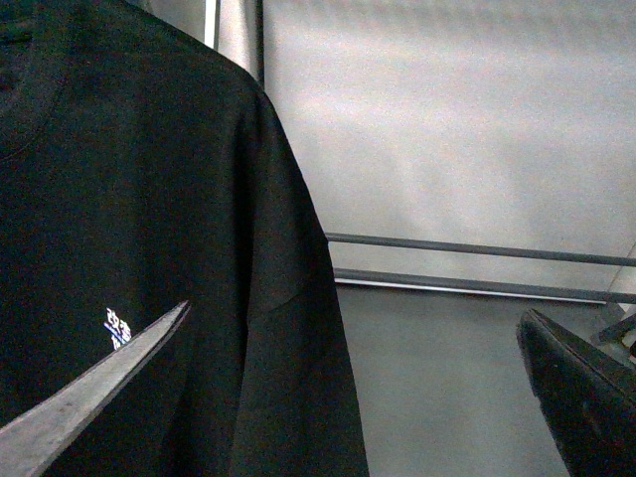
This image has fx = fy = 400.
fingertip-to-black T-shirt at column 150, row 229 lateral offset = left: 10.1 cm
